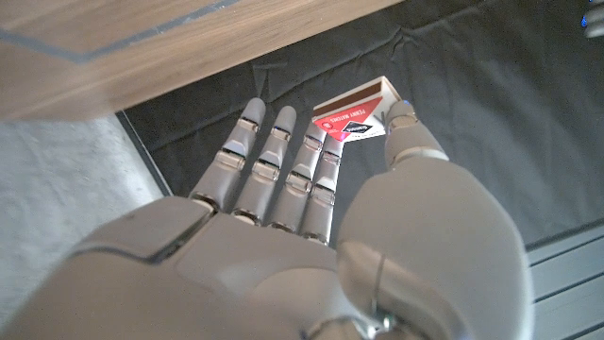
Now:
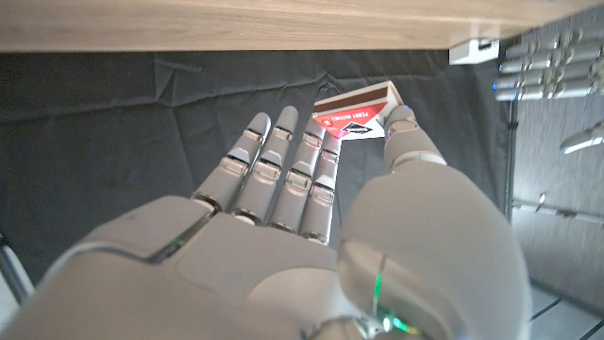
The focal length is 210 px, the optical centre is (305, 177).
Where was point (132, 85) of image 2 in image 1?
[241, 92]
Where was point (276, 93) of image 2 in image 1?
[353, 65]
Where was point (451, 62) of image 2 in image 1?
out of view
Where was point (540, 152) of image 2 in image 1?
out of view
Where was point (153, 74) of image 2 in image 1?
[253, 79]
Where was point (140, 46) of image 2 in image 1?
[244, 59]
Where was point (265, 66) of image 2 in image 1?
[339, 41]
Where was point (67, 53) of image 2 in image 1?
[199, 80]
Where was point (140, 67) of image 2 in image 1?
[244, 76]
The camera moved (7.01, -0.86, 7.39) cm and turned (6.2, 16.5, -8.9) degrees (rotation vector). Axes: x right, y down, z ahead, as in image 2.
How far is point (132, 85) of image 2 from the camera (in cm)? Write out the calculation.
Same point in image 1: (241, 92)
Lens distortion: small, but non-square pixels can throw off triangulation
Depth ≈ 45.5 cm
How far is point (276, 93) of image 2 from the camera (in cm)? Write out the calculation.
Same point in image 1: (353, 65)
Lens distortion: small, but non-square pixels can throw off triangulation
Depth ≈ 54.5 cm
